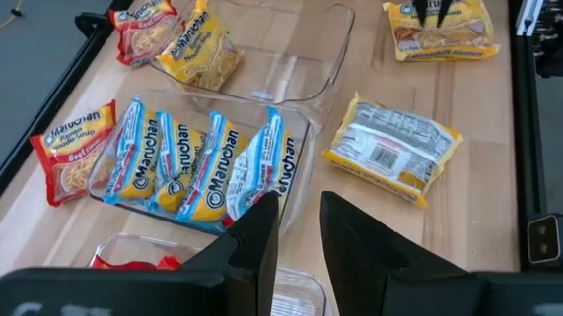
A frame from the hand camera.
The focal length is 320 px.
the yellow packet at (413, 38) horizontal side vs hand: Right
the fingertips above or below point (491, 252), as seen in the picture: Above
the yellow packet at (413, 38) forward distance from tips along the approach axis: 39.5 cm
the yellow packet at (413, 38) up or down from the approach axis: Up
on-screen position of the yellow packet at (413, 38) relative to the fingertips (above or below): Above
